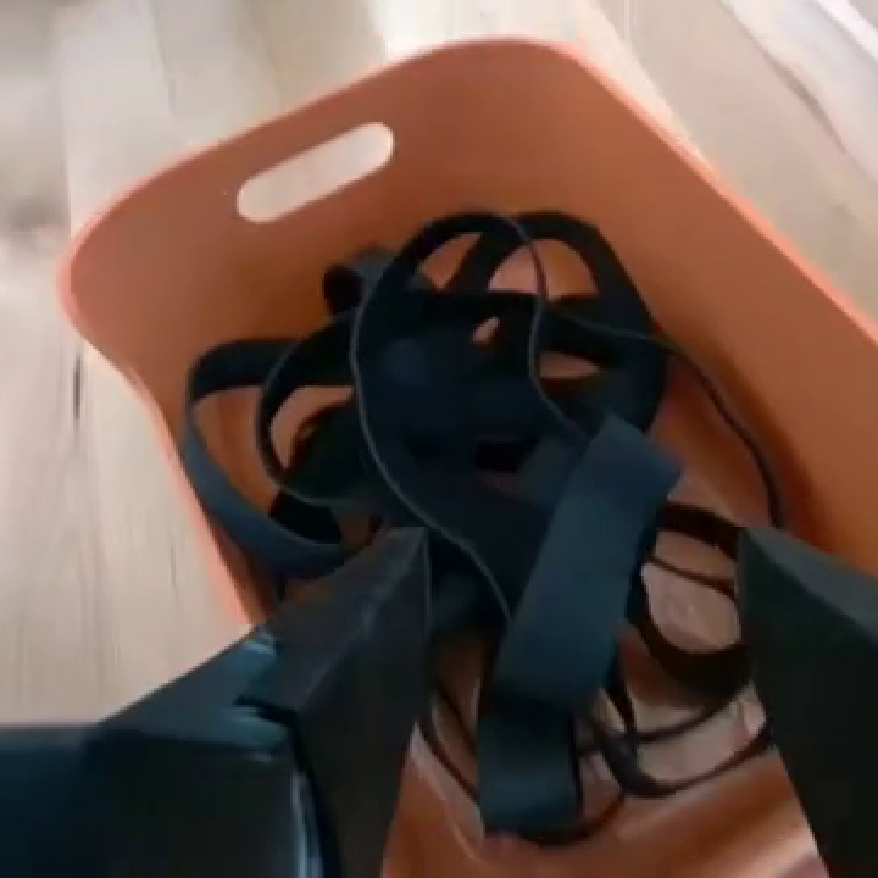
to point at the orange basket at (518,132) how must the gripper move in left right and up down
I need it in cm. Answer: 0.5 centimeters to the left and 5.8 centimeters up
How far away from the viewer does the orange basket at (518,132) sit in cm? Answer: 22.1 centimeters
